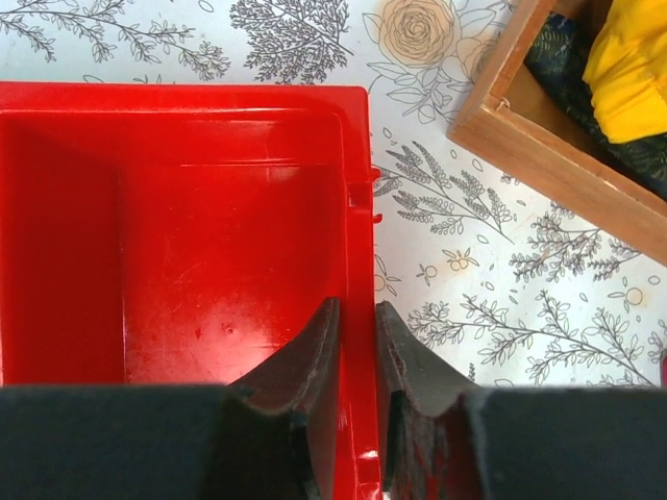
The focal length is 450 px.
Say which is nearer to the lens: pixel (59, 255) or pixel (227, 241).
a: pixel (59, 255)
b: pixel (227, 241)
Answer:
a
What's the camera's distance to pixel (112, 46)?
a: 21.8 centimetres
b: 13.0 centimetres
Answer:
a
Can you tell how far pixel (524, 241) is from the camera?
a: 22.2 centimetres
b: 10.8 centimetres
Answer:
a
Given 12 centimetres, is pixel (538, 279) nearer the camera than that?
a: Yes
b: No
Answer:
b
